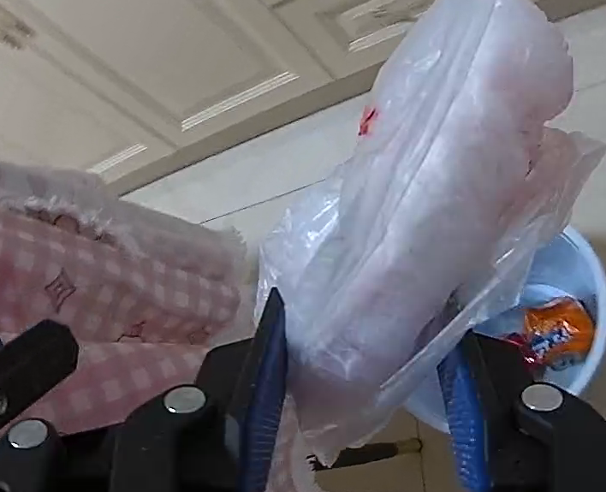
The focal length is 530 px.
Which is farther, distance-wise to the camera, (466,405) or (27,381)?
(27,381)

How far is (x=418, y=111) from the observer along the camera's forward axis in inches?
3.56

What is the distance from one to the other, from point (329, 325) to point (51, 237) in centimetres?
31.0

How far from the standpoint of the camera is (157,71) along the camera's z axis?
0.922m

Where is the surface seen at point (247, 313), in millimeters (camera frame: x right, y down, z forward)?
(-51, 63, 484)

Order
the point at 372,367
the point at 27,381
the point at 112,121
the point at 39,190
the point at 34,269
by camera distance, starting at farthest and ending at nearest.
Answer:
the point at 112,121 → the point at 39,190 → the point at 34,269 → the point at 27,381 → the point at 372,367

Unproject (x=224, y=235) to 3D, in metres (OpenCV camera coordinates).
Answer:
(-0.078, -0.009, 0.523)

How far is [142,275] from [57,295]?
3.10 inches

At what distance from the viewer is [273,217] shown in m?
1.057

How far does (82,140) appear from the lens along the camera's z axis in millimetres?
1124

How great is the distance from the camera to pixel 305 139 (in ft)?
3.514

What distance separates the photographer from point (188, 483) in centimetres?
6.9

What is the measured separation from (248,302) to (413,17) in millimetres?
590

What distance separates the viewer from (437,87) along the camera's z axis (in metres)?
0.088

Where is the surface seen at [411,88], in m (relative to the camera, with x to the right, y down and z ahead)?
(0.020, -0.029, 0.094)

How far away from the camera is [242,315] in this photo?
482 mm

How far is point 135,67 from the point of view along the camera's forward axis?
35.85 inches

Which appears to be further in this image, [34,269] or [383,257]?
[34,269]

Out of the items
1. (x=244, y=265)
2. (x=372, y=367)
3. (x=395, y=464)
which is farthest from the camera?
(x=395, y=464)

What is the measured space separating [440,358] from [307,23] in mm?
825

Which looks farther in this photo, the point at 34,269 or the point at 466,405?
the point at 34,269

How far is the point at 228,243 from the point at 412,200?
433 millimetres

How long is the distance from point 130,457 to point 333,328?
1.84 inches
